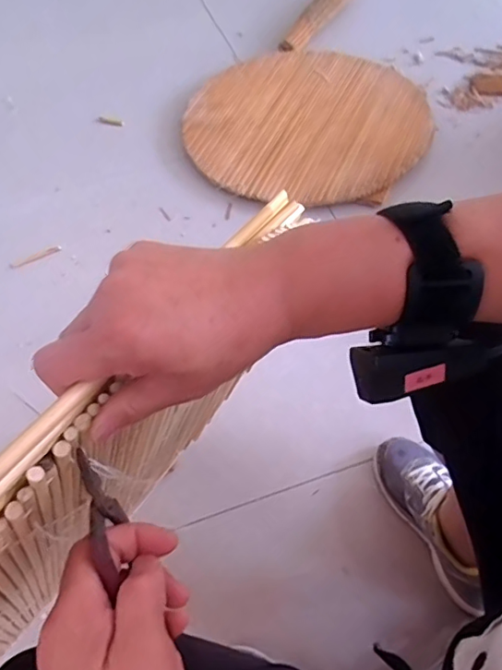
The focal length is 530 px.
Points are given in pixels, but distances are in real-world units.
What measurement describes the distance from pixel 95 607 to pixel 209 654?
0.645ft

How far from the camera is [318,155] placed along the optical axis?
1161mm

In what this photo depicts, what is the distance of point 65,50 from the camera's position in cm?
163.5

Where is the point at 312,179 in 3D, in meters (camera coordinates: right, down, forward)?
(0.131, -0.333, 1.128)

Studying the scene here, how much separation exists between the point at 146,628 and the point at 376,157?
1095mm

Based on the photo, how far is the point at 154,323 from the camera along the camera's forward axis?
0.760 feet

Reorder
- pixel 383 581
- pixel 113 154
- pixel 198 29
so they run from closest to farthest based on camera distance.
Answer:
pixel 383 581, pixel 113 154, pixel 198 29

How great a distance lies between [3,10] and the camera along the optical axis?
1694 millimetres

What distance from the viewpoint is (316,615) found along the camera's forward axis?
0.719 metres

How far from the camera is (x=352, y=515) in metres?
0.769

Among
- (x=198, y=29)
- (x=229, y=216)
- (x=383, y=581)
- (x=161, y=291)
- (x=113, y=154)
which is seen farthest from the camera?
(x=198, y=29)

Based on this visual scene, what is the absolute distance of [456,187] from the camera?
121.1 centimetres

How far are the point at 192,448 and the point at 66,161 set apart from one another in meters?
0.785

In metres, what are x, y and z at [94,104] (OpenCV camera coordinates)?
(-0.410, -0.604, 1.382)

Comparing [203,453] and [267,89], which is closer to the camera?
[203,453]

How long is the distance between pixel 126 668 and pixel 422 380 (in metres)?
0.194

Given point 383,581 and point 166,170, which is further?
point 166,170

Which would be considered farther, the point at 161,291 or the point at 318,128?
the point at 318,128

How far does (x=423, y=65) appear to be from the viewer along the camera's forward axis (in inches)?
52.46

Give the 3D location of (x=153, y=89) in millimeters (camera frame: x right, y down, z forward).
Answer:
(-260, -655, 1410)

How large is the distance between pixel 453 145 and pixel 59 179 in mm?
899

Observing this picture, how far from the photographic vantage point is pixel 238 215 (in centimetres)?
111.0
